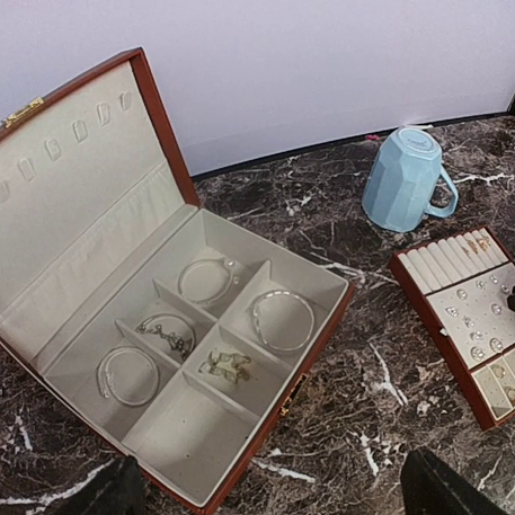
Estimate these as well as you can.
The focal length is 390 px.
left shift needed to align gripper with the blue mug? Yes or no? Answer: no
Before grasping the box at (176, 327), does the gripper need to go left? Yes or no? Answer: yes
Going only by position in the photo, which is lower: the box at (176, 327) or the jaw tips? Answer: The jaw tips are lower in the photo.
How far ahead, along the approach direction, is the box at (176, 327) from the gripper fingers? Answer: In the gripper's forward direction, the gap from the tips to the box at (176, 327) measures 25.0 cm.
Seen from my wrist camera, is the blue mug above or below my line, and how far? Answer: In the end effector frame, the vertical misalignment between the approach axis and the blue mug is 2.8 cm up.
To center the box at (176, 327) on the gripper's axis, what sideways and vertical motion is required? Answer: Aligning the claw with the box at (176, 327) in gripper coordinates takes 9.1 cm left and 11.1 cm down.
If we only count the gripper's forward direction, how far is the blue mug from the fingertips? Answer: The approach-axis offset between the TCP and the blue mug is 33.9 cm.
